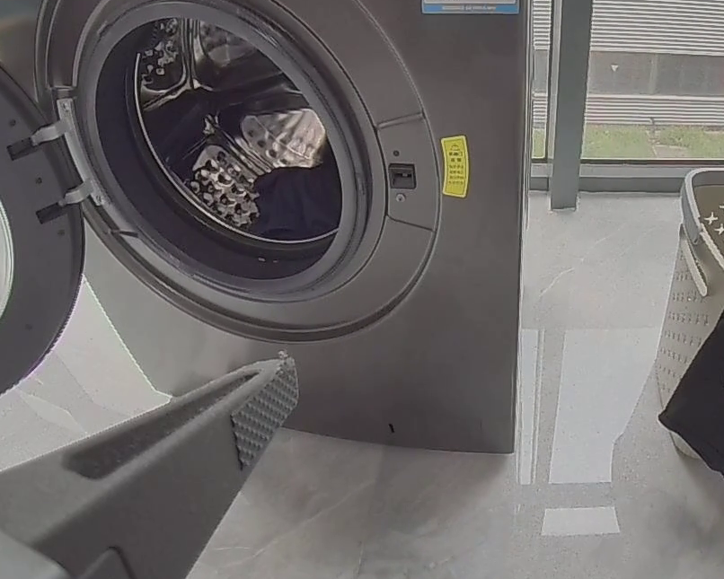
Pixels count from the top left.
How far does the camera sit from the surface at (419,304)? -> Roughly 18.6in
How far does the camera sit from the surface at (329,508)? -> Roughly 26.4in
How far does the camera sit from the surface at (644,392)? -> Roughly 26.5in
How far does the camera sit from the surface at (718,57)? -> Roughly 31.5in
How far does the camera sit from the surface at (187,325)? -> Roughly 25.2in
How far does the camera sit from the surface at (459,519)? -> Roughly 24.5in
